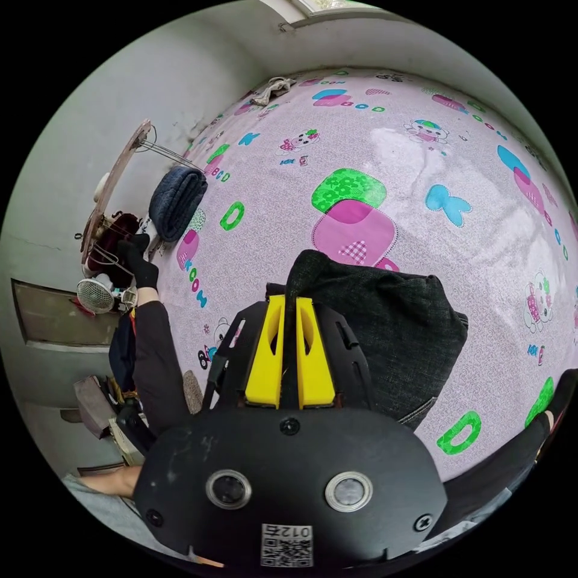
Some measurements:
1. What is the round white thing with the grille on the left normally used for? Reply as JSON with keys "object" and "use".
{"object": "fan", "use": "blowing air to cool people or a room"}
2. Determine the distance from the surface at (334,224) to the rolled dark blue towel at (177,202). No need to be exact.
501 mm
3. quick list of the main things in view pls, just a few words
Gripper, dark fabric, blue folded bundle, white fan, cartoon-print surface, person's limbs
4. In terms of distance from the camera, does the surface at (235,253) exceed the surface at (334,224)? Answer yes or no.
Yes
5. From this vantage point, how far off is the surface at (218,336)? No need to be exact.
343 mm
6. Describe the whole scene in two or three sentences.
A fisheye view from a black gripper with yellow jaws, over a light surface printed with cartoon characters, letters and colourful shapes. A piece of dark fabric lies right by the jaws, and a dark blue folded bundle sits off to the left. Pale walls surround the area, and a person's dark-clothed limbs show at the left and right edges.
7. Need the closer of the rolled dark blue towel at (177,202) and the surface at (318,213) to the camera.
The surface at (318,213)
